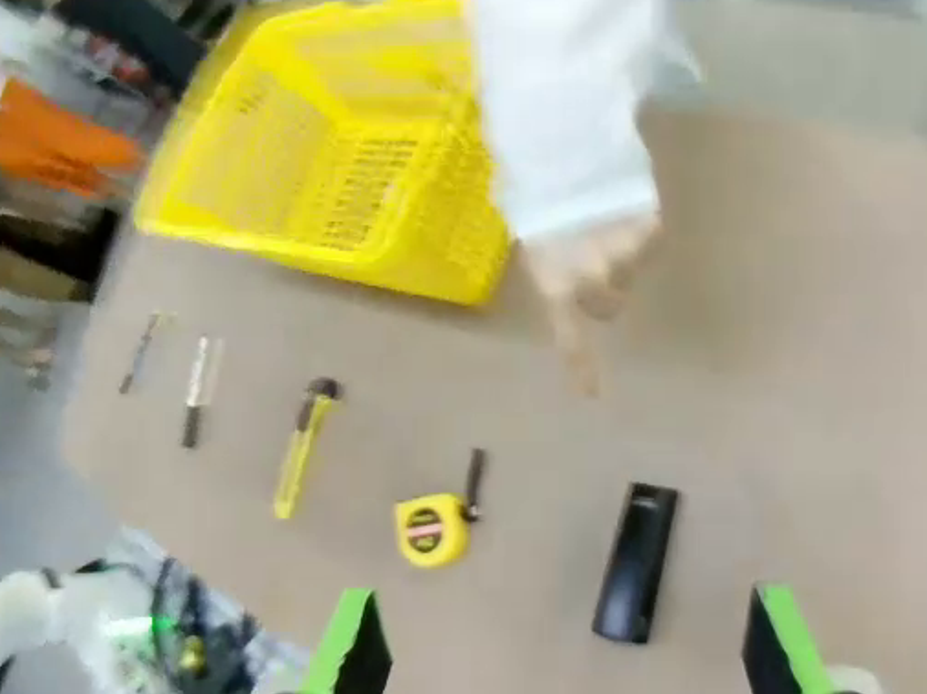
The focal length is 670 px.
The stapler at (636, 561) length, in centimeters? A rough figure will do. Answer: 11 centimeters.
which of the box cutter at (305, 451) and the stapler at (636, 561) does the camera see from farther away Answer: Looks like the box cutter.
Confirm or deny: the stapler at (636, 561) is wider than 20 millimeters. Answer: Yes.
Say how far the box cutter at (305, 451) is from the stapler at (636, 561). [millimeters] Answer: Just about 357 millimeters.
